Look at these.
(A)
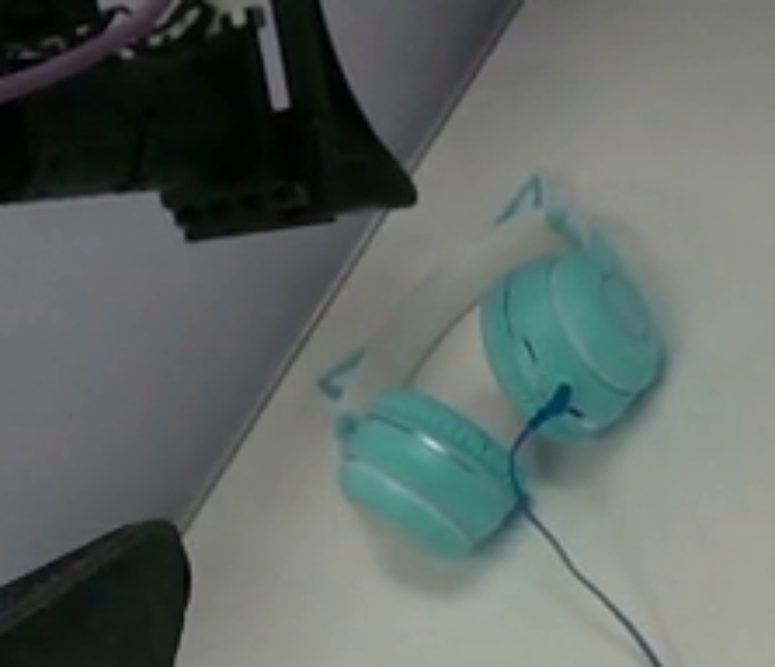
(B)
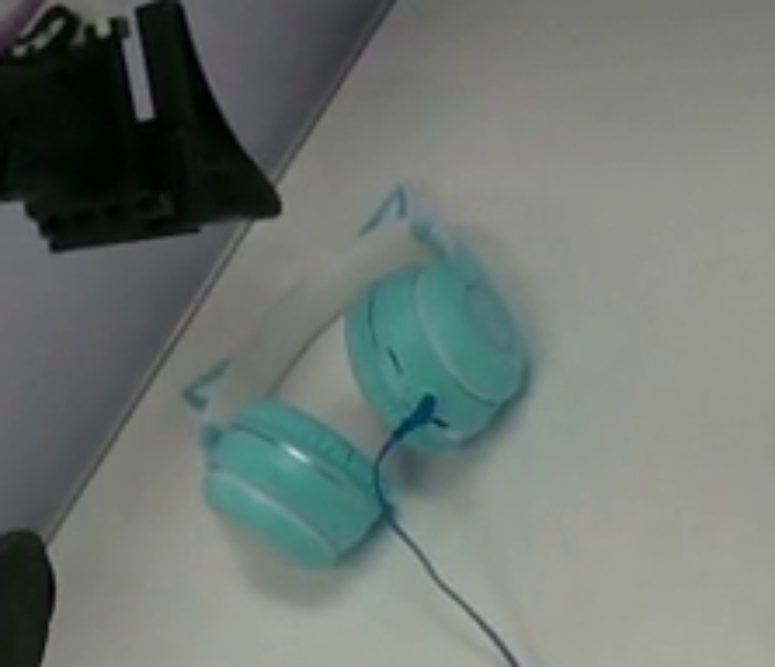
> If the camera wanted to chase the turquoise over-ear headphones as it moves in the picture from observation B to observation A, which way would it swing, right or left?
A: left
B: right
B: right
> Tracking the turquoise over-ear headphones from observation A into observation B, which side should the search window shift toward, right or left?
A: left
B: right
A: left
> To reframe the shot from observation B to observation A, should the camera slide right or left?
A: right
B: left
B: left
